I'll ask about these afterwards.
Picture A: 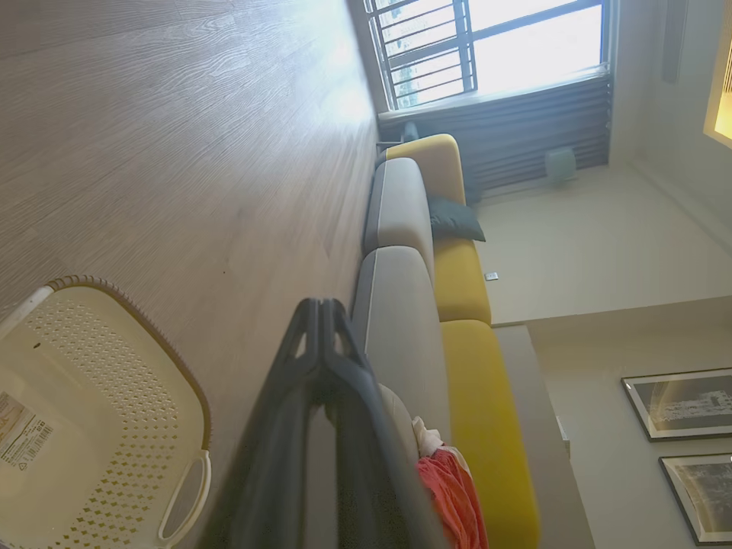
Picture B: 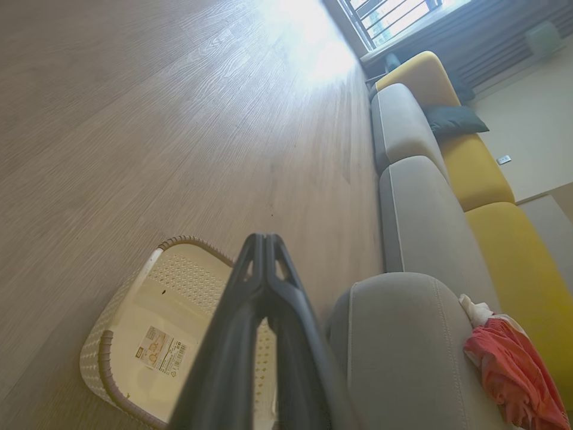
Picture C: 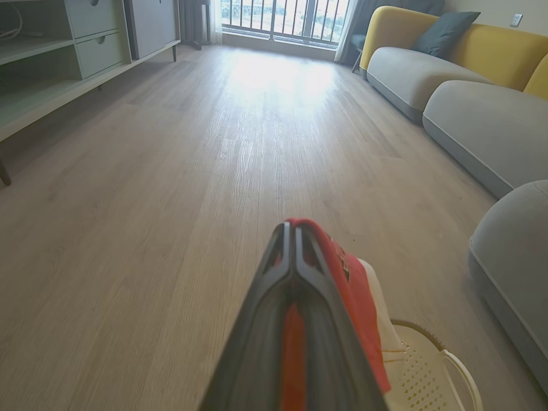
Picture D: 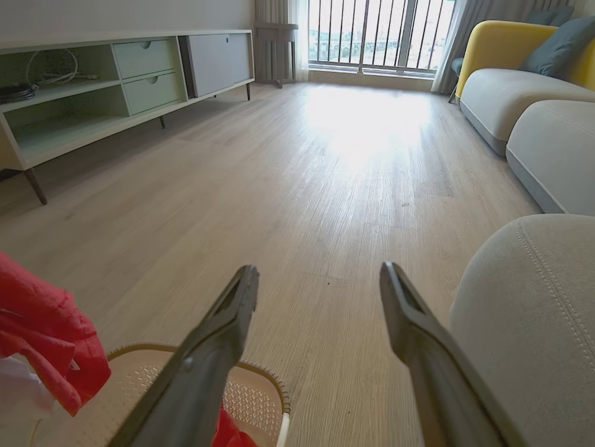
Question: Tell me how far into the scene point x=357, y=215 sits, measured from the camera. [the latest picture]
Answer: The distance from the camera to point x=357, y=215 comes out to 4 feet.

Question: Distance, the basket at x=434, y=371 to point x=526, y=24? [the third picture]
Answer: A straight line from the basket at x=434, y=371 to point x=526, y=24 would be 9 feet long.

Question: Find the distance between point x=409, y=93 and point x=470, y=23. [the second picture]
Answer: A string stretched from point x=409, y=93 to point x=470, y=23 would measure 5 feet.

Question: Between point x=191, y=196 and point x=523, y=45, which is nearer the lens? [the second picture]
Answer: Between point x=523, y=45 and point x=191, y=196, the one that comes first in depth is point x=191, y=196.

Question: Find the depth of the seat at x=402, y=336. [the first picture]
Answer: From the lens, the seat at x=402, y=336 is about 5 feet away.

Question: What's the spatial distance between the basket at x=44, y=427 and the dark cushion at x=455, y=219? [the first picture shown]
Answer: The distance of the basket at x=44, y=427 from the dark cushion at x=455, y=219 is about 9 feet.

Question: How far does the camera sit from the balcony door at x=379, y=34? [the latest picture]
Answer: Looking through the camera, the balcony door at x=379, y=34 is about 11 feet away.

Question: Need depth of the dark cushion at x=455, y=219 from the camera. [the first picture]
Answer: Seen from the camera, the dark cushion at x=455, y=219 lies at a depth of 9 feet.

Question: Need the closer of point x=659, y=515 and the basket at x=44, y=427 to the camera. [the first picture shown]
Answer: Comparing point x=659, y=515 and the basket at x=44, y=427, the smaller distance from the camera belongs to the basket at x=44, y=427.

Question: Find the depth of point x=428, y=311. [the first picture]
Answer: The distance between the lens and point x=428, y=311 is 6 feet.

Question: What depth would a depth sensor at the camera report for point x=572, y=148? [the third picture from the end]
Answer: The depth of point x=572, y=148 is 7 feet.

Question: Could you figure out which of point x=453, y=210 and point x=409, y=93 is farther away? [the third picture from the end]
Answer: When point x=453, y=210 and point x=409, y=93 are compared by camera distance, the farther is point x=409, y=93.

